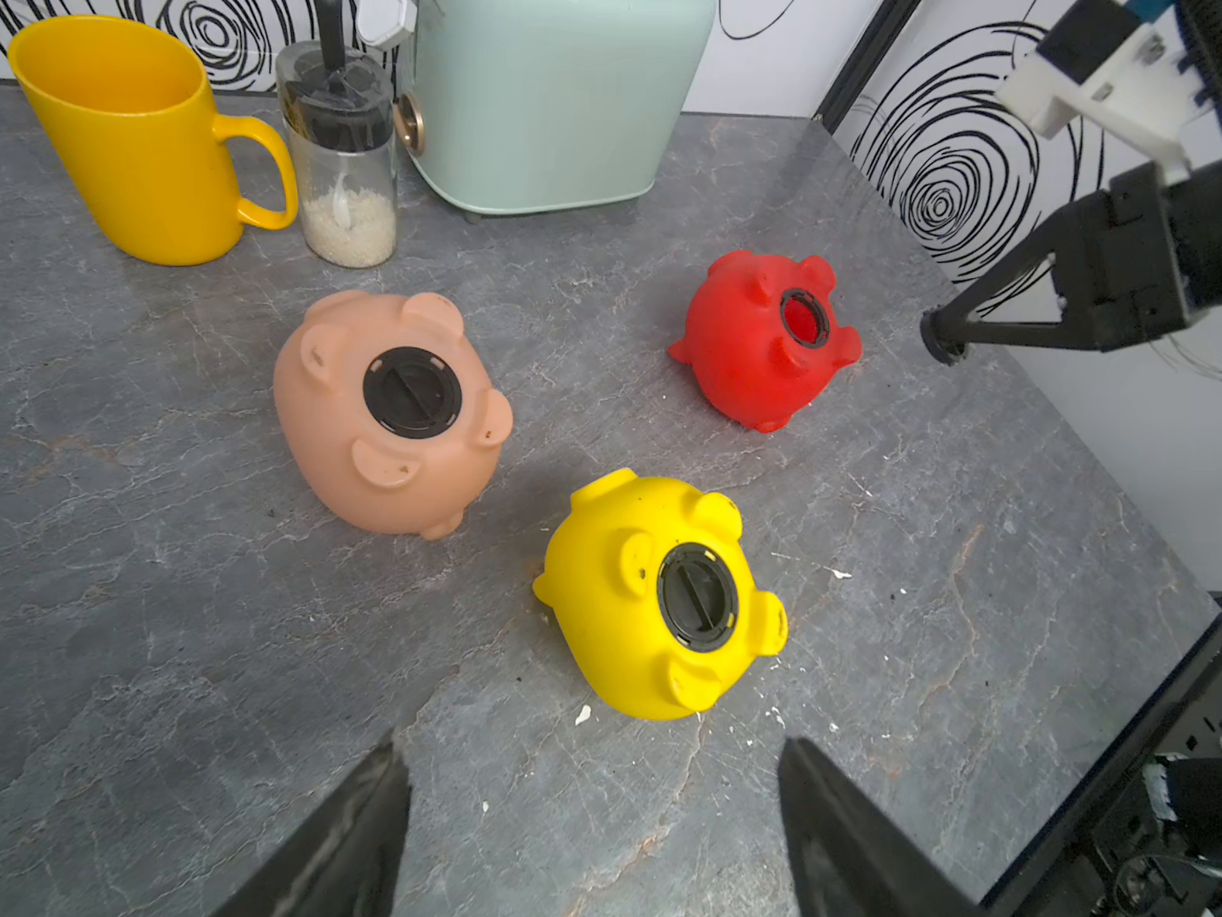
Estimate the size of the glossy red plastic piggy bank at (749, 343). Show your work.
True span ≈ 12.1 cm
Edge pixels: (701, 387), (831, 270)
Apparent span = √((831 - 701)² + (387 - 270)²) = 175 px
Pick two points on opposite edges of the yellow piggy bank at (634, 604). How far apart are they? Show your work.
True span ≈ 9.5 cm
Edge pixels: (569, 644), (739, 541)
Apparent span = √((739 - 569)² + (644 - 541)²) = 199 px
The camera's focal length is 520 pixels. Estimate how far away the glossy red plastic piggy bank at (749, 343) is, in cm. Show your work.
Distance = focal length × true span / apparent span = 520 × 12.1 / 175 = 36.0 cm
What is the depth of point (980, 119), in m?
0.632
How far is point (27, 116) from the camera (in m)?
0.360
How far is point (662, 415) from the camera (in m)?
0.407
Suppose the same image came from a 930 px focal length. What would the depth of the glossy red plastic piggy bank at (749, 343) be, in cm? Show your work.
Distance = focal length × true span / apparent span = 930 × 12.1 / 175 = 64.3 cm
